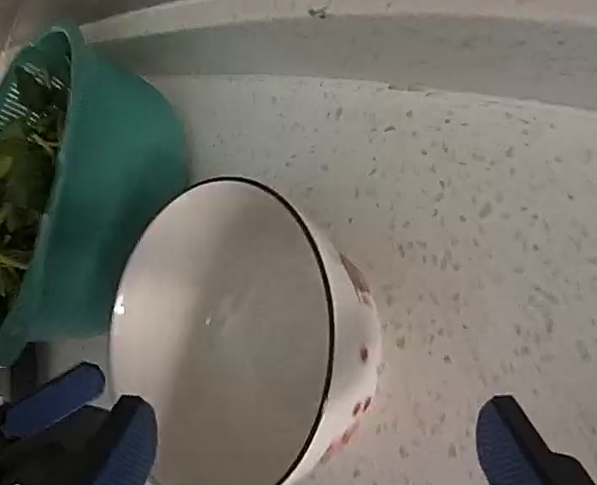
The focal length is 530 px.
By my estimate, the spot at [504, 231] is 17.4 cm from the camera.
The camera sees the spot at [272, 348] at a depth of 22.4 cm.
Relative to the camera, the spot at [585, 260] sits at a depth of 15.3 cm.
For the spot at [580, 439] versus the spot at [302, 171], the deeper object is the spot at [302, 171].
